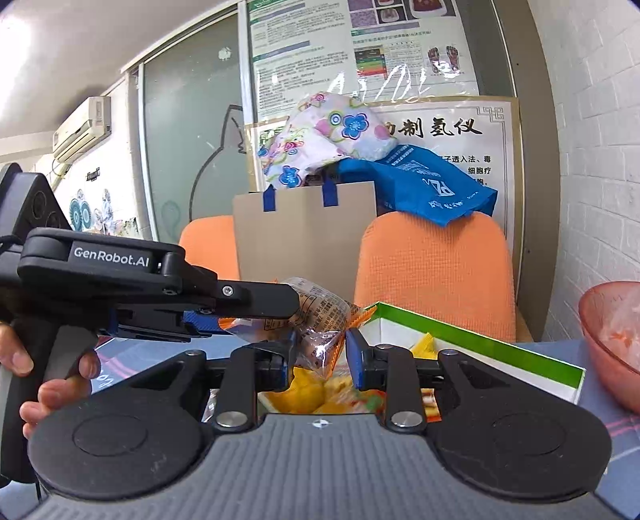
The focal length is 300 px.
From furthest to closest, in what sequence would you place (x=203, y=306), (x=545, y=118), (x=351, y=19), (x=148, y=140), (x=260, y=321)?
(x=148, y=140), (x=351, y=19), (x=545, y=118), (x=260, y=321), (x=203, y=306)

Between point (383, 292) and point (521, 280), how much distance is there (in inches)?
22.48

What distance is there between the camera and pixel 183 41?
1002mm

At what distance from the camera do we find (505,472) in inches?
1.39

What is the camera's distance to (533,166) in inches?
28.04

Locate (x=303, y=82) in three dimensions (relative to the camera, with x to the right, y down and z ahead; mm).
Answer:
(-68, -607, 888)

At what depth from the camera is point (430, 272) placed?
23.63 inches

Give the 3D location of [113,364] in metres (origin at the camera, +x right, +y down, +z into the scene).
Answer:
(-0.338, 0.168, 0.372)

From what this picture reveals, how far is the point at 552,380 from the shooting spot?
0.200 meters

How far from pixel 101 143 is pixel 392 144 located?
1.814 meters

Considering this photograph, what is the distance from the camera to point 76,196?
5.566 ft

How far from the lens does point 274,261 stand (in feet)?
2.700

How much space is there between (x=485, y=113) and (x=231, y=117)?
3.046 ft

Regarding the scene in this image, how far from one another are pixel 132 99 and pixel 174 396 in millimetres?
1794

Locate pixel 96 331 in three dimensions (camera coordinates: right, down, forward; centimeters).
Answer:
(-12.1, 3.8, 12.2)

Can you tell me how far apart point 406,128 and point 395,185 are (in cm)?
33.6

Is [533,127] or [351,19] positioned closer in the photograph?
[533,127]

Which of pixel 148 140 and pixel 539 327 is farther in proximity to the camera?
pixel 148 140

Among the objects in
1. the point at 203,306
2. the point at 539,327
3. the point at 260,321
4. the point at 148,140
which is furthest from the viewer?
the point at 148,140

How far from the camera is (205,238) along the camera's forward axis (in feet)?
3.181

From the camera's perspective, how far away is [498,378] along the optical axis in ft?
0.224

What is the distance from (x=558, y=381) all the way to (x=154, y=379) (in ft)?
0.994

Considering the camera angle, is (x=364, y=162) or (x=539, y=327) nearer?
(x=364, y=162)
